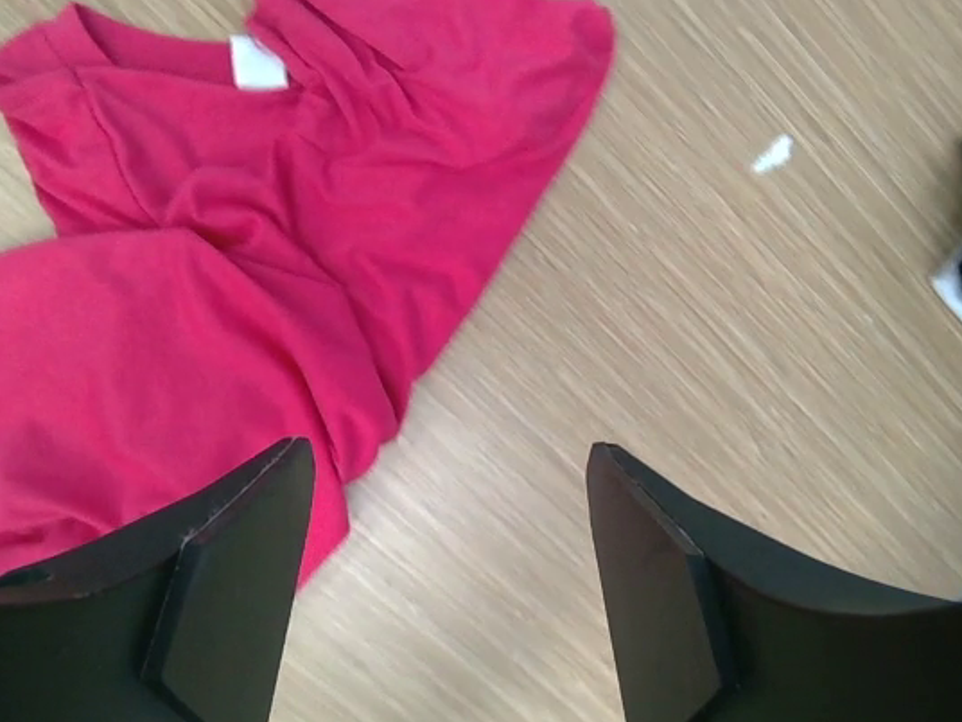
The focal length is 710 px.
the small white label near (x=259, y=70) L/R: Left.
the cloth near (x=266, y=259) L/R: Left.
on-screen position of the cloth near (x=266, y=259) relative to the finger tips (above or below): Above.
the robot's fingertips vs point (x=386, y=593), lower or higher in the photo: Higher.
